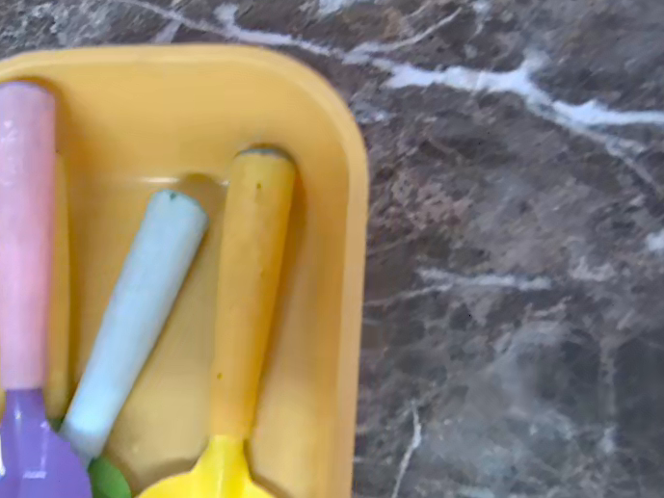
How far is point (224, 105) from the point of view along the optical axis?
24.2 cm

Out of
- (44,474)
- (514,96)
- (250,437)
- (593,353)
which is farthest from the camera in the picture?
(514,96)

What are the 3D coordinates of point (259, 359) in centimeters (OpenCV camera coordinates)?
(-2.7, 3.8, 23.6)

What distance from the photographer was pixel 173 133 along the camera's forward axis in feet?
0.842

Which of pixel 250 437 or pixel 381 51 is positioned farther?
pixel 381 51

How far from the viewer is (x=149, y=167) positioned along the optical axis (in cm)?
27.4

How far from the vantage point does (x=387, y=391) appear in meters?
0.252

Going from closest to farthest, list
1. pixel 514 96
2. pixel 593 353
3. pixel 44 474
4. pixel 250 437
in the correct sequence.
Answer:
1. pixel 44 474
2. pixel 250 437
3. pixel 593 353
4. pixel 514 96

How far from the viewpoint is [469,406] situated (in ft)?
0.824

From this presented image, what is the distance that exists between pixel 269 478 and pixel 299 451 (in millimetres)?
15

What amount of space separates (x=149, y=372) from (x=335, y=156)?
4.19 inches

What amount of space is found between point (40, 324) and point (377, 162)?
0.151 meters

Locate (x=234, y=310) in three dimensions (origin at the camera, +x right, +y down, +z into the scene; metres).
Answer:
(-0.036, 0.021, 0.235)

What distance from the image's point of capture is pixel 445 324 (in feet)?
0.862

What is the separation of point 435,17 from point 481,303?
0.402 ft

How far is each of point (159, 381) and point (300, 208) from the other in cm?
8.4

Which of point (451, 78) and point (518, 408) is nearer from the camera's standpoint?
point (518, 408)

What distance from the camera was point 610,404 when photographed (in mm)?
253

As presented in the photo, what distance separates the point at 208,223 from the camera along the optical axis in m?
0.271

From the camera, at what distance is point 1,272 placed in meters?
0.211

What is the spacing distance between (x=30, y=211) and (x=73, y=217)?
5.5cm

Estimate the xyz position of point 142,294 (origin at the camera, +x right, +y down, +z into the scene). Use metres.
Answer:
(-0.072, 0.016, 0.237)

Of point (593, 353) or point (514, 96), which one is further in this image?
point (514, 96)
